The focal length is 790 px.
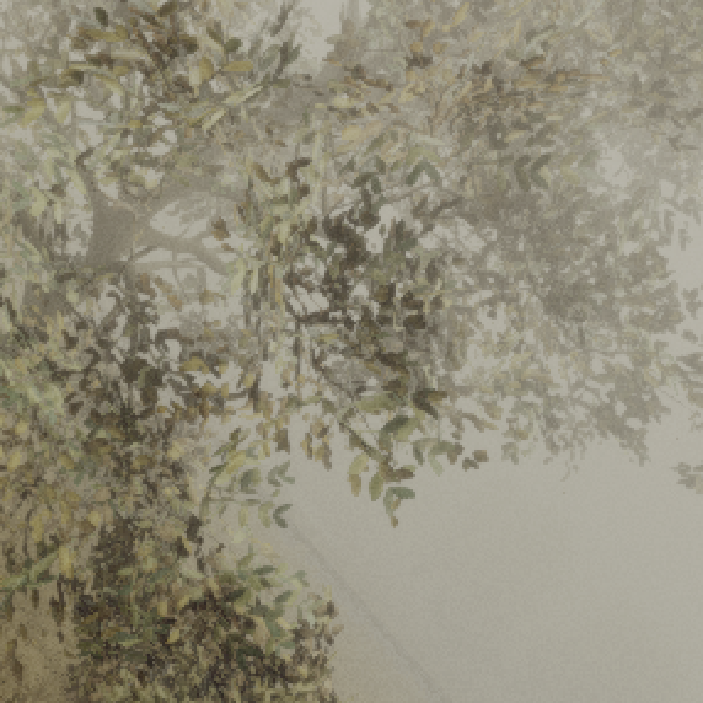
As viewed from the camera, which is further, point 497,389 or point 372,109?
point 497,389

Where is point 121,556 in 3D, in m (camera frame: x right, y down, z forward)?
(-2.66, 2.22, 9.46)

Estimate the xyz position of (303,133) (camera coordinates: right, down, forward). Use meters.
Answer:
(-0.37, -1.67, 5.71)

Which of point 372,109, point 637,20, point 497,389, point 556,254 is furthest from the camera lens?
point 497,389

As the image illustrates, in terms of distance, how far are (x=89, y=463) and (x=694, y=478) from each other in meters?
8.82

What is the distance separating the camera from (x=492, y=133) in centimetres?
677

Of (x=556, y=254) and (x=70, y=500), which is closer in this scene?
(x=70, y=500)

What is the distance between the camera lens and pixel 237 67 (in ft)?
13.9

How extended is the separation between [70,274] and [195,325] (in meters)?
8.09

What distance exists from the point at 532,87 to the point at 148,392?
4.49 meters

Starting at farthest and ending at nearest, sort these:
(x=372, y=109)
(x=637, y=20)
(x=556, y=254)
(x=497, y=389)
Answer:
1. (x=497, y=389)
2. (x=556, y=254)
3. (x=637, y=20)
4. (x=372, y=109)

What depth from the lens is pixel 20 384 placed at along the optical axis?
7.57 metres

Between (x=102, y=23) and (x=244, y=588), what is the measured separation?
5206 mm

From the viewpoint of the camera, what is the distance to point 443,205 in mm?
6814

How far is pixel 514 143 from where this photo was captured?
1072cm

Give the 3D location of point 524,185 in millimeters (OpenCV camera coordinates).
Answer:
(1463, -1464, 6636)

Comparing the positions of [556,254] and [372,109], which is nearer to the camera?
[372,109]

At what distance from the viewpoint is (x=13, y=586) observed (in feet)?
24.9

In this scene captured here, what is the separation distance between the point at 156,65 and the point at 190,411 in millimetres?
4390
